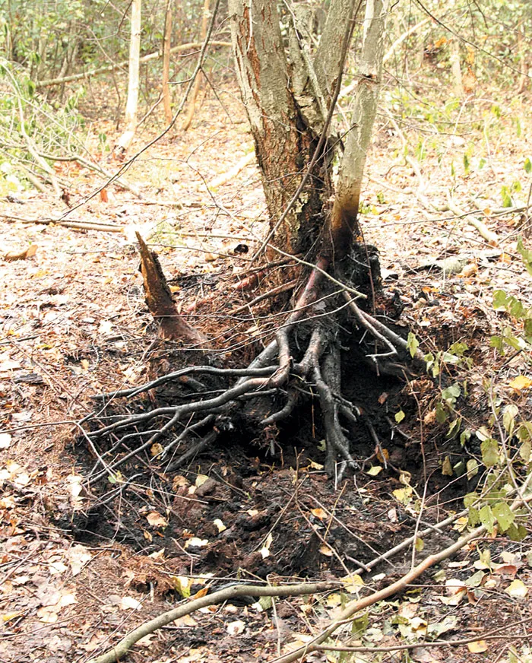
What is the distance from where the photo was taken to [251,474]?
3.67 meters

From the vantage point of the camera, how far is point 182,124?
10.8 meters

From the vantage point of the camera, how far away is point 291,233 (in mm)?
4176

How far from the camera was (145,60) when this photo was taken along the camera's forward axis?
1100 centimetres

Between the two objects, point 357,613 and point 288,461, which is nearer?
point 357,613

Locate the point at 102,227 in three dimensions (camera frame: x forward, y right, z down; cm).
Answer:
(633, -155, -98)

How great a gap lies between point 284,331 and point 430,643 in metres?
2.03

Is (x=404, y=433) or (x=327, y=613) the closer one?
(x=327, y=613)

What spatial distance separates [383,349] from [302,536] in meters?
1.38

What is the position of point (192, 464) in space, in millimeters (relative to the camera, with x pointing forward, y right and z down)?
(3602, -396, 719)

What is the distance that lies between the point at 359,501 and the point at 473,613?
3.05ft

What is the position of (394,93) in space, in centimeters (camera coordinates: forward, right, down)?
(744, 144, -265)

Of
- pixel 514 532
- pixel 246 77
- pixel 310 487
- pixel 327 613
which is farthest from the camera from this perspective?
pixel 246 77

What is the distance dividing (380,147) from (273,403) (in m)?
6.70

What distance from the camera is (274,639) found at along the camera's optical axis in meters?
2.53

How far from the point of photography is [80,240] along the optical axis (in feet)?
19.9

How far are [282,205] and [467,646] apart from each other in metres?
2.69

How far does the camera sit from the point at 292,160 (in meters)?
4.06

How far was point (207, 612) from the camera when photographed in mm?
2717

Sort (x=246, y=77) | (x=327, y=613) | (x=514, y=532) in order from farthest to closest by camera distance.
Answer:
(x=246, y=77)
(x=327, y=613)
(x=514, y=532)

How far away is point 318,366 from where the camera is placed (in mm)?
3764

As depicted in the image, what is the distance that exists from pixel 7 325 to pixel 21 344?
1.18 feet

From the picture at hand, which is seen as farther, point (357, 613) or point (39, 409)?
point (39, 409)
